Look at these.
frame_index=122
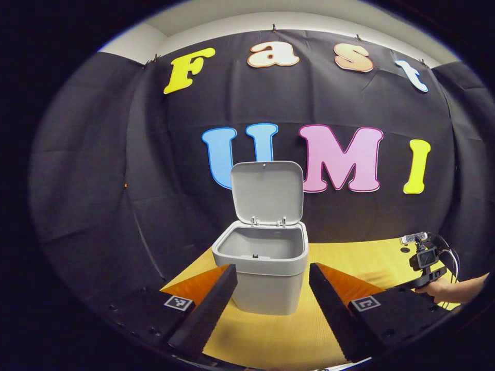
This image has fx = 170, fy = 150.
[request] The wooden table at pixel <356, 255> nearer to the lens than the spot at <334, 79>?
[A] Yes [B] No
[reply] [B]
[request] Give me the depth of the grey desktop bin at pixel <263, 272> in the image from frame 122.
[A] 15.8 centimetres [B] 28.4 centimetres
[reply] [B]
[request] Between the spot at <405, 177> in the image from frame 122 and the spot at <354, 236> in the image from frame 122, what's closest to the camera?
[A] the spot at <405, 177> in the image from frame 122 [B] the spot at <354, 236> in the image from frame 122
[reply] [A]
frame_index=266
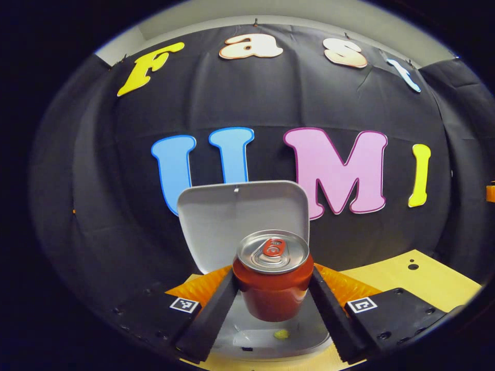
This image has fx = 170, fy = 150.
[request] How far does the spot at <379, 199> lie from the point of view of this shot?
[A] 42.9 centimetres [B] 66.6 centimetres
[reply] [A]
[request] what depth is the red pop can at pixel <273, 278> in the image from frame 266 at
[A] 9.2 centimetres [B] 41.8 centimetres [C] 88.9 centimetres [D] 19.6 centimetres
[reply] [A]
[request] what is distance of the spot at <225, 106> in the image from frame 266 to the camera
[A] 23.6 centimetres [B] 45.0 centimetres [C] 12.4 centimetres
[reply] [B]
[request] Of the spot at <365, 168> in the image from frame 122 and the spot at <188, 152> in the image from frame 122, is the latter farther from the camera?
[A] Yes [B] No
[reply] [A]
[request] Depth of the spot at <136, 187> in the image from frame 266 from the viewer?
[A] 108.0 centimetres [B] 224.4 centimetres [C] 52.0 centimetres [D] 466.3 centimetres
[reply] [C]
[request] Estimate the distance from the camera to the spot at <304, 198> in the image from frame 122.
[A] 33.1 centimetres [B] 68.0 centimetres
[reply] [B]
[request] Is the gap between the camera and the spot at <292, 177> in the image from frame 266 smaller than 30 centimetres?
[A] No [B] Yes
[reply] [A]
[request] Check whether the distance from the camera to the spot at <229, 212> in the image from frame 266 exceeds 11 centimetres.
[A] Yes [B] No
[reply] [A]
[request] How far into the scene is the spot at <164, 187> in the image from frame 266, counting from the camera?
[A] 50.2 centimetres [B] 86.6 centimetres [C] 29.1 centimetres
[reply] [A]
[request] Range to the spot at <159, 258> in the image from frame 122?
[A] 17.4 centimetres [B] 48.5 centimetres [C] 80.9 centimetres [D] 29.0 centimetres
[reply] [C]
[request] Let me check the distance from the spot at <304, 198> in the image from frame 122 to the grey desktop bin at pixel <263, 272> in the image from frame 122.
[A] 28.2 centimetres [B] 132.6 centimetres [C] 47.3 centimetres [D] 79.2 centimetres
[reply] [C]
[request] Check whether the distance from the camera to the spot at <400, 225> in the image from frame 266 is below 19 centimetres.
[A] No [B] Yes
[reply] [A]
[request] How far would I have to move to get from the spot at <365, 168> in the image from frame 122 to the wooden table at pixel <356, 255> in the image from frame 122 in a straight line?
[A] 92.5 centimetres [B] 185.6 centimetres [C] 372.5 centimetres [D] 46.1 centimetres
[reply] [D]
